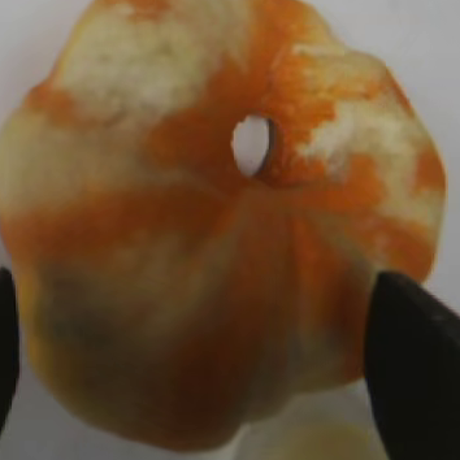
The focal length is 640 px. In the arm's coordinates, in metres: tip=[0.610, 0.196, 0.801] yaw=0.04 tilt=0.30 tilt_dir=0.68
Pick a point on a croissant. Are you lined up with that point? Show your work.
Croissant: at (217, 209)
Going straight down, the gripper lands at: (193, 324)
Offset right in the image ≈ 0.003 m
Offset up in the image ≈ 0.024 m
Image right, in the arm's axes = (cos(yaw), sin(yaw)) = (cos(0.04), sin(0.04)) = (0.999, 0.040)
Image up, in the arm's axes = (-sin(yaw), cos(yaw)) = (-0.040, 0.999)
Move = offset right × image right + offset up × image up = 0.003 × (0.999, 0.040) + 0.024 × (-0.040, 0.999) = (0.002, 0.024) m
New position = tip + move = (0.610, 0.196) + (0.002, 0.024) = (0.612, 0.220) m
Distance to move = √(0.002² + 0.024²) = 0.024 m
Lined up (within 0.02 m)? 0.024 ≥ 0.02, so no
